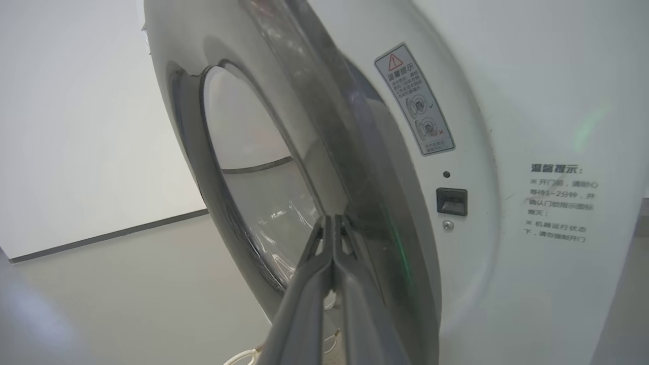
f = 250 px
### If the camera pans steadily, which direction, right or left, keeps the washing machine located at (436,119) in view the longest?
right

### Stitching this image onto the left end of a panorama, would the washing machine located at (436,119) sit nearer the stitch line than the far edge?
yes

